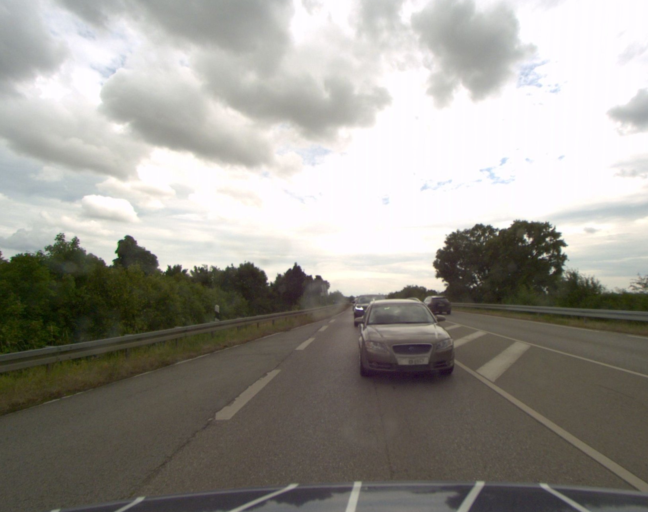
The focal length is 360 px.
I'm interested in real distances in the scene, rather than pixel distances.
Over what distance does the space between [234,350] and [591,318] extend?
14.2 meters

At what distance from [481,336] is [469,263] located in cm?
2858

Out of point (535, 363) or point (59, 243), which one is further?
point (59, 243)

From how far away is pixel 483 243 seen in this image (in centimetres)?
4055

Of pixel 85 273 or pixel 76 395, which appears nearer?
pixel 76 395

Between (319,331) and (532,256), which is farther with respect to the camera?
(532,256)

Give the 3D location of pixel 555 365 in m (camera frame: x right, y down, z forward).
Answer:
(5.14, 2.38, 7.30)

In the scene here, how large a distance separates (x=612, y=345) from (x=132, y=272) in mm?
26610

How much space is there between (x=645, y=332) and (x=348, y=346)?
9.99 metres

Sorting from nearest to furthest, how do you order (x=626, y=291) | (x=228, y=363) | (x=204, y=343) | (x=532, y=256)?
(x=228, y=363)
(x=204, y=343)
(x=626, y=291)
(x=532, y=256)

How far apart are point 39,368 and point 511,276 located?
38528 mm

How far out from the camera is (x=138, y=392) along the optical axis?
696cm

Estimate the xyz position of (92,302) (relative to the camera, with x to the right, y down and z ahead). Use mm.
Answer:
(-11532, 2449, 19395)

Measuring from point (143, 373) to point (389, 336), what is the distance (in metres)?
5.84

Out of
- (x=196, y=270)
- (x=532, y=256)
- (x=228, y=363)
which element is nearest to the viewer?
(x=228, y=363)

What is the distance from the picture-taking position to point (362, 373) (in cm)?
642

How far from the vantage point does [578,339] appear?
10784mm

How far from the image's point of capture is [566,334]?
12.4 metres

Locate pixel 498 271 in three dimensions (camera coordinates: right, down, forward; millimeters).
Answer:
(16648, 1451, 32837)

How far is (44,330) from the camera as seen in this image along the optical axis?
17.4 metres

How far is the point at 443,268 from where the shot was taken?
138ft

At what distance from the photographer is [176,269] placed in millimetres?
80075

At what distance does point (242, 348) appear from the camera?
1210 cm
